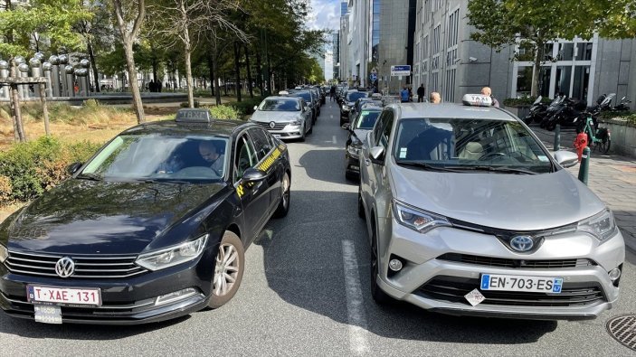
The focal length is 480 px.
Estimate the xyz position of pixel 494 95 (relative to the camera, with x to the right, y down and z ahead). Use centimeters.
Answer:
(1066, -503, 2922)

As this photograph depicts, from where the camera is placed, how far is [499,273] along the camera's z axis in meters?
3.37

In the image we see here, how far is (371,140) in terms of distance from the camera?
658cm

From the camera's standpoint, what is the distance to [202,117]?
20.0ft

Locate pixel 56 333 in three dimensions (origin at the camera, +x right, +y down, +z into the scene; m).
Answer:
(-2.01, 1.20, 3.71)

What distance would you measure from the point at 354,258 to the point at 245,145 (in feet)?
5.90

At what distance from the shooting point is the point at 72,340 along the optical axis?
11.9 feet

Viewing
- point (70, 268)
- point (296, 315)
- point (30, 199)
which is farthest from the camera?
point (30, 199)

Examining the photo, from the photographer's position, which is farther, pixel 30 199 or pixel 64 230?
pixel 30 199

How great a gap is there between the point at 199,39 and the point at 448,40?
20754 millimetres

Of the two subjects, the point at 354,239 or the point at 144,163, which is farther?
the point at 354,239

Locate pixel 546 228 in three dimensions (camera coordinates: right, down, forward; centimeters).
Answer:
(162, 35, 343)

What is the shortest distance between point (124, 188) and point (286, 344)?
6.97 ft

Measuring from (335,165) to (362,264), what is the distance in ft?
22.2

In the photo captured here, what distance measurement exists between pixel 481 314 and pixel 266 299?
6.18ft

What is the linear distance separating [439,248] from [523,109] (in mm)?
21111

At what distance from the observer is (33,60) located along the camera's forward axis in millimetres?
18844

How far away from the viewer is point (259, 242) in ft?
19.6

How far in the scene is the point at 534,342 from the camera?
367 cm

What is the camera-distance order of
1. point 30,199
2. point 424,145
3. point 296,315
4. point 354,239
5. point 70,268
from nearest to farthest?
point 70,268
point 296,315
point 424,145
point 354,239
point 30,199

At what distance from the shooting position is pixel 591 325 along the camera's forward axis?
3969 millimetres

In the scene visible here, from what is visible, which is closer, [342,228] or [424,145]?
[424,145]

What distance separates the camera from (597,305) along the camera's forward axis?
11.4ft
